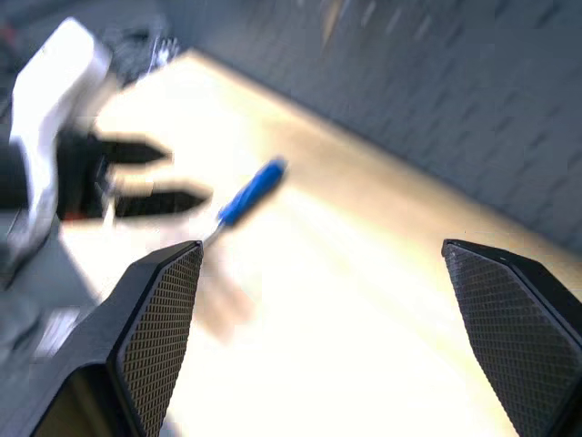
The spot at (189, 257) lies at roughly 4in from the camera.
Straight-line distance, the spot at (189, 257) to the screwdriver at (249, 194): 10in.
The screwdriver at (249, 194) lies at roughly 14in from the camera.
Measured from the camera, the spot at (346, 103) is 15in away.
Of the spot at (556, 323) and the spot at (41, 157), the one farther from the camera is the spot at (41, 157).
